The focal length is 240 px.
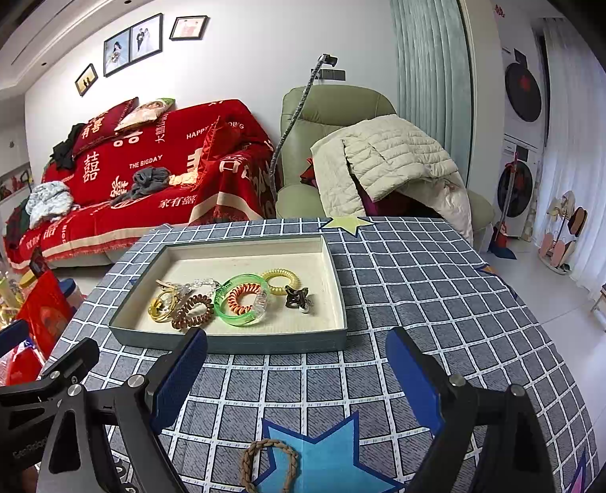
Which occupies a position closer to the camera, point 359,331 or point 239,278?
point 359,331

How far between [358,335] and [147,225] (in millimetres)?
1164

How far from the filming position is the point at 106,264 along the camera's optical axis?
1196mm

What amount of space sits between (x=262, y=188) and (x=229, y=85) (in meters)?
1.080

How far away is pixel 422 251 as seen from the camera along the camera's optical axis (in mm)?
420

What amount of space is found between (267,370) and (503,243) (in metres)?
1.865

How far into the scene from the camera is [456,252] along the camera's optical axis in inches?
16.44

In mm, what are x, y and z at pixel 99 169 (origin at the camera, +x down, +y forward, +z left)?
(-675, 1409, 1644)

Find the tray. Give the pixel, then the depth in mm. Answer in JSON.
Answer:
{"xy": [238, 345], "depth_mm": 230}

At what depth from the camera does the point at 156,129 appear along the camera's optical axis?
1395 millimetres

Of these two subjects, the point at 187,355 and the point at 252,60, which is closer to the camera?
the point at 187,355

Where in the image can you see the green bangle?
(242, 301)

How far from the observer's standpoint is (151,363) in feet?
0.718

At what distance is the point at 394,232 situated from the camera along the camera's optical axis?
0.489m

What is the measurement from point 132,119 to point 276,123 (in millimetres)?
1102

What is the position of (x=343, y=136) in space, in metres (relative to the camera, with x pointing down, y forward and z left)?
(-0.413, 0.838, -0.150)

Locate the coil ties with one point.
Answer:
(193, 311)

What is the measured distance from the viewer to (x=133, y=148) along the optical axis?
140.8 cm

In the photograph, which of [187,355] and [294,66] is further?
[294,66]

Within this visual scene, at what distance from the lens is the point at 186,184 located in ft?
4.211

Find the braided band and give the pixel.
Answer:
(269,470)

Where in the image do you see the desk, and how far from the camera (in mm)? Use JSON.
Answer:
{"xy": [421, 295], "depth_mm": 315}
